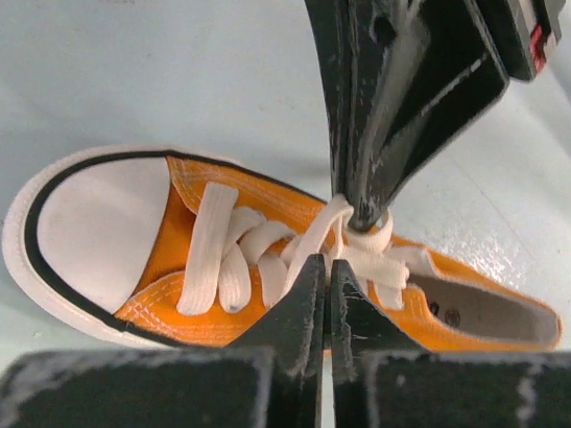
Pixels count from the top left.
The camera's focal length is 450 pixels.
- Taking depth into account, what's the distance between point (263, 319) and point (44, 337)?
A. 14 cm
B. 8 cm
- A
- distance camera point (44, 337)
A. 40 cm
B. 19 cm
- B
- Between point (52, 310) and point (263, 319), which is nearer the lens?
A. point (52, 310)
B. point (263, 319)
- B
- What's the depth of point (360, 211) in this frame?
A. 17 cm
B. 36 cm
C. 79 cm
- A
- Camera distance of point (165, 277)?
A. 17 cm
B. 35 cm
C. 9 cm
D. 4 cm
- A
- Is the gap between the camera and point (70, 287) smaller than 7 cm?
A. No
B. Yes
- A
